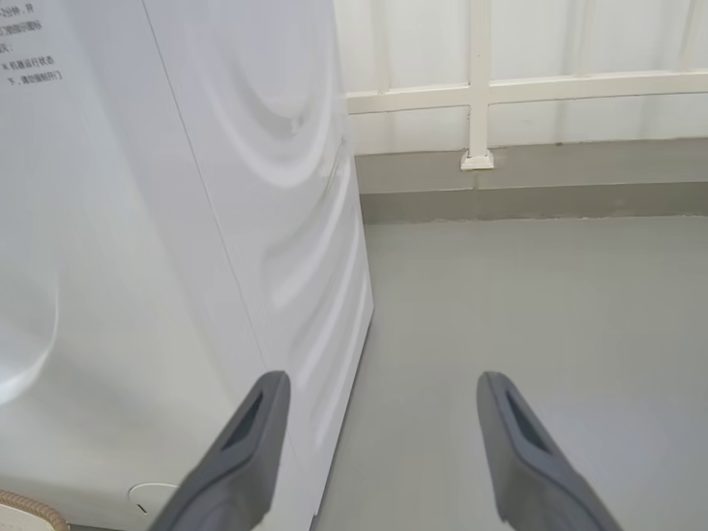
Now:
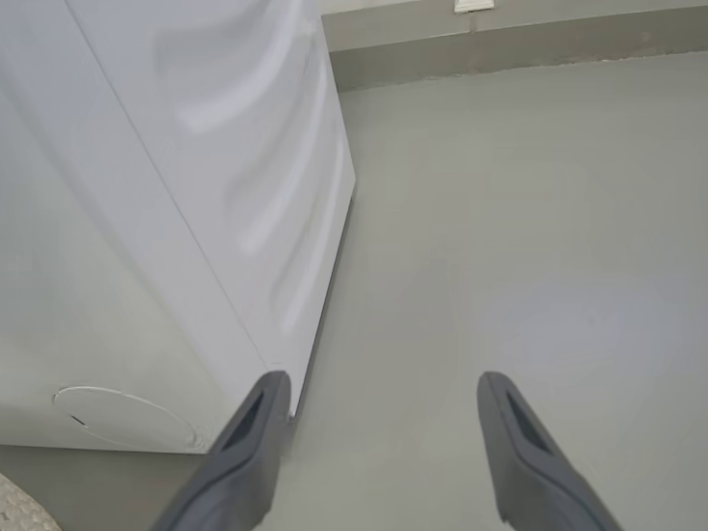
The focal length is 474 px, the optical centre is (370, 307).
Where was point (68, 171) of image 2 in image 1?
[211, 348]
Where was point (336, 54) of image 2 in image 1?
[361, 195]
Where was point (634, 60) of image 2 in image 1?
[610, 220]
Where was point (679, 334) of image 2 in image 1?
[637, 468]
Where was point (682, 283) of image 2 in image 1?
[641, 424]
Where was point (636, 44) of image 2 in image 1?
[612, 207]
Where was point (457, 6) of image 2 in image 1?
[463, 164]
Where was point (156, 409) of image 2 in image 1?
hidden
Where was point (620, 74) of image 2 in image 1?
[598, 232]
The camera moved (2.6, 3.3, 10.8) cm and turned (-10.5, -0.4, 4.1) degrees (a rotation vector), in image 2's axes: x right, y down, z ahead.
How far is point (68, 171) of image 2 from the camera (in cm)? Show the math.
Same point in image 1: (211, 348)
Lens distortion: small
With the camera's turn undone = (211, 348) rotated by (10.5, 0.4, -4.1) degrees = (215, 272)
Parallax in x = 215 − 68 = 147 px
Pixels from centre = 215 − 370 = -155 px
Depth = (focal length × move right − pixels from centre × move ahead) / parallax = (474 × 2.6 − (-155) × 10.8) / 147 = (1232.4 − (-1674)) / 147 = 2906.4 / 147 = 19.8 cm
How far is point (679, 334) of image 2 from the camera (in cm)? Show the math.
Same point in image 1: (637, 468)
Lens distortion: small
With the camera's turn undone = (637, 468) rotated by (10.5, 0.4, -4.1) degrees = (638, 358)
Parallax in x = 638 − 679 = -41 px
Pixels from centre = 638 − 370 = 268 px
Depth = (focal length × move right − pixels from centre × move ahead) / parallax = (474 × 2.6 − 268 × 10.8) / (-41) = (1232.4 − 2894.4) / (-41) = -1662 / (-41) = 40.5 cm
